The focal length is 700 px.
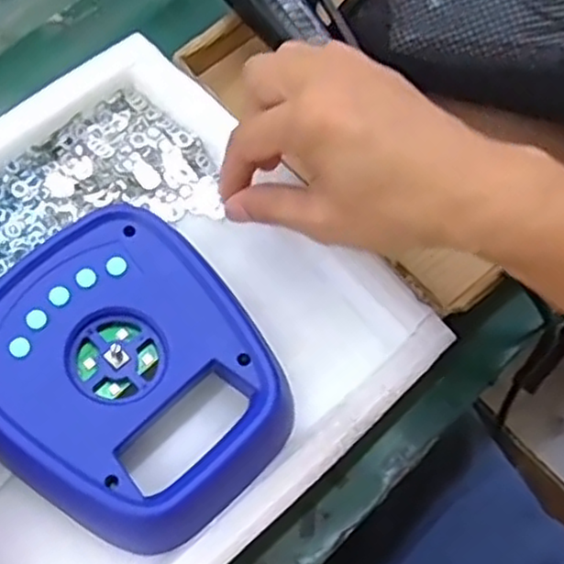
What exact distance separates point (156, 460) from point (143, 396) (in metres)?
0.038

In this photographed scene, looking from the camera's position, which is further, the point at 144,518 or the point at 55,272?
the point at 55,272

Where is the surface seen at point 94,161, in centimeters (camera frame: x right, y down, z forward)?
(-12.3, -7.7, 45.0)

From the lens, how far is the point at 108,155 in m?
0.455

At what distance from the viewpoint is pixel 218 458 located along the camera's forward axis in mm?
356

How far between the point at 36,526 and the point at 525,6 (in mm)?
450

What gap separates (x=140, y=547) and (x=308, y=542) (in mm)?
101

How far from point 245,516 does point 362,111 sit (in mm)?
209

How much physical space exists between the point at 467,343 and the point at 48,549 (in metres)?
0.286

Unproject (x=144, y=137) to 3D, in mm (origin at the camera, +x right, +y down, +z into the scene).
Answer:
(-92, -93, 464)

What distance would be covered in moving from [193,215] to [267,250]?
0.053m

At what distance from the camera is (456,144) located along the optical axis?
0.359 meters

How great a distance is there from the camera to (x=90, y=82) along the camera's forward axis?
0.477 metres

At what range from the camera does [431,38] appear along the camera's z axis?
0.540 metres

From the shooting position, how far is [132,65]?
48.1cm

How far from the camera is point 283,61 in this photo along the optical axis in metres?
0.393

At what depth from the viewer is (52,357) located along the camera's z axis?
36.0cm

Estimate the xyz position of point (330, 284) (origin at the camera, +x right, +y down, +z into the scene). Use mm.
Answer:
(27, 4, 449)

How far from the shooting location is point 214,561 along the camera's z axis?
343mm
